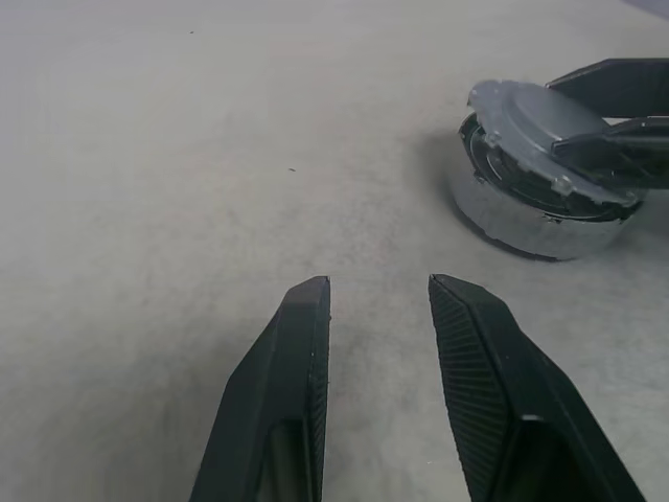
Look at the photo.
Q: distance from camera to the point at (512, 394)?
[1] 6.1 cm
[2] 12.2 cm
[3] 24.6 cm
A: 1
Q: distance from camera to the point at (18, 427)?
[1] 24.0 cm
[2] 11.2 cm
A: 2
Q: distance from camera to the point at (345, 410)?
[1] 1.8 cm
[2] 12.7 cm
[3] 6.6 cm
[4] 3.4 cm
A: 2
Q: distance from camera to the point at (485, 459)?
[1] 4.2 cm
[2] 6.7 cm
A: 2
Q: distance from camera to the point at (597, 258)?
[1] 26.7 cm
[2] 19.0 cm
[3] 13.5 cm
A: 2
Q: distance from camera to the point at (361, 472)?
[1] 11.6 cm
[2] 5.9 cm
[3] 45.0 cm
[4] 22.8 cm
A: 1
